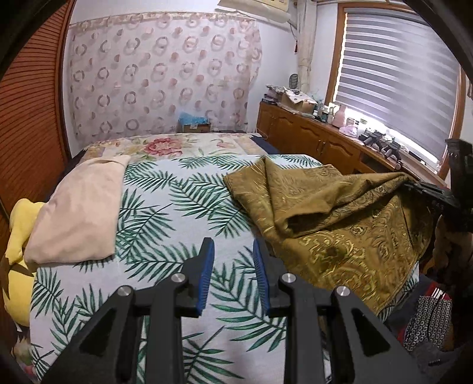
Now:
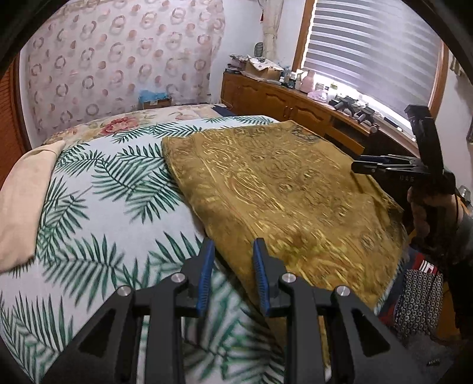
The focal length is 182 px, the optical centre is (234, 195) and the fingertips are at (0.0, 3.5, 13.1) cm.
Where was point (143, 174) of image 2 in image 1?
[218, 199]
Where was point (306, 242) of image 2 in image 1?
[338, 252]
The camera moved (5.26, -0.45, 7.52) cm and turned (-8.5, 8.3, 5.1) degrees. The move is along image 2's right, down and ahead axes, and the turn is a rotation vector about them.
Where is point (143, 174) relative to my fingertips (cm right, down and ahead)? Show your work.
Match in image 1: (218, 199)
Lens distortion: too large to triangulate
Depth ≈ 23.0 cm
Right of the camera ≈ -12.8 cm
Down from the camera ≈ -3.0 cm
From the fingertips = (right, down, depth) - fingertips = (-12.8, -3.0, 23.0) - (0.0, 3.5, 13.1) = (-12.8, -6.5, 9.9) cm
Is that point where the fingertips would close? no
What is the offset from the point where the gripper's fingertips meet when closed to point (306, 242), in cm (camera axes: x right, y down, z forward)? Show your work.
Match in image 1: (338, 252)
Lens distortion: too large to triangulate
Depth ≈ 14.4 cm
Right of the camera ≈ 6.2 cm
Down from the camera ≈ 4.1 cm
From the fingertips = (right, down, depth) - fingertips = (6.2, 4.1, 14.4) - (0.0, 3.5, 13.1) = (6.2, 0.6, 1.3) cm
Is that point where the fingertips would close? no
